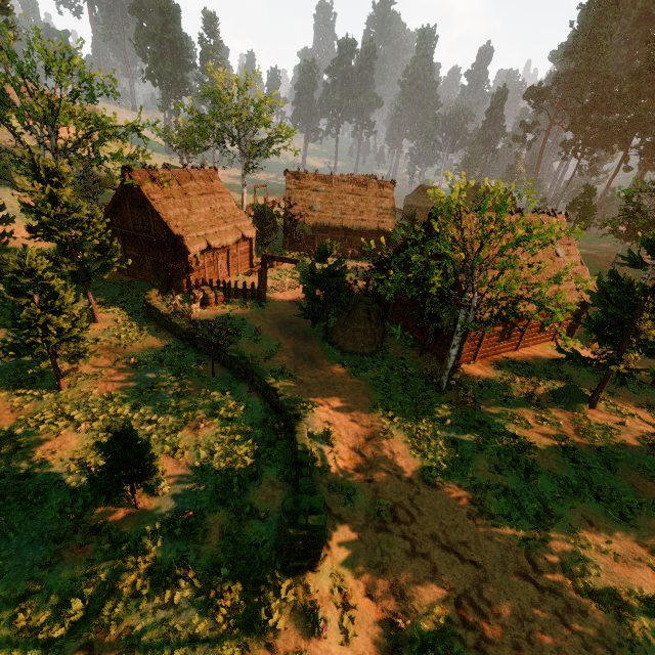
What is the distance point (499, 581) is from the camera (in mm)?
9594

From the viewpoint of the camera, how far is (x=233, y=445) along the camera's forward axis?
12.9m

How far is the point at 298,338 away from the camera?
20234 mm

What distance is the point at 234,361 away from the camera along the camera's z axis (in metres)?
16.5

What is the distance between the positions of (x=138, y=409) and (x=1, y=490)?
4.62m

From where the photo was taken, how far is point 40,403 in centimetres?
1366

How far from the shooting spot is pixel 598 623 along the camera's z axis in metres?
8.78

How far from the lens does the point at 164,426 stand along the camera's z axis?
44.2 feet

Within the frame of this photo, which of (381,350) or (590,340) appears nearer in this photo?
(381,350)

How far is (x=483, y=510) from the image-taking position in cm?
1148

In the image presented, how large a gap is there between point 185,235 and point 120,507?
652 inches

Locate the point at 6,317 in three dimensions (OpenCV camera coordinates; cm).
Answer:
(-1868, -57, 1906)

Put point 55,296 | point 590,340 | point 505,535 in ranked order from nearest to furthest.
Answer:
1. point 505,535
2. point 55,296
3. point 590,340

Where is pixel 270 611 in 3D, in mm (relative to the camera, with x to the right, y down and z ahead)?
(-1425, 7127, 8219)

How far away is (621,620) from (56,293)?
825 inches

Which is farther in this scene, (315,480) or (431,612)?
(315,480)

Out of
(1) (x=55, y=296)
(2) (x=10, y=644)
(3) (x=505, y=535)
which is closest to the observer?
(2) (x=10, y=644)

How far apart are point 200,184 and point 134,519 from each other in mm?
23735

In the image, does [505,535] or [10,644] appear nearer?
[10,644]

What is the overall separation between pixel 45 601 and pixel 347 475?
29.9ft

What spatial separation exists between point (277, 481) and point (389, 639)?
17.4ft

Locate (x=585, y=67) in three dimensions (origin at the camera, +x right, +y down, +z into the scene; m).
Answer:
(46.18, -46.55, 58.53)

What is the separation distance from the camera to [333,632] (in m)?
8.18
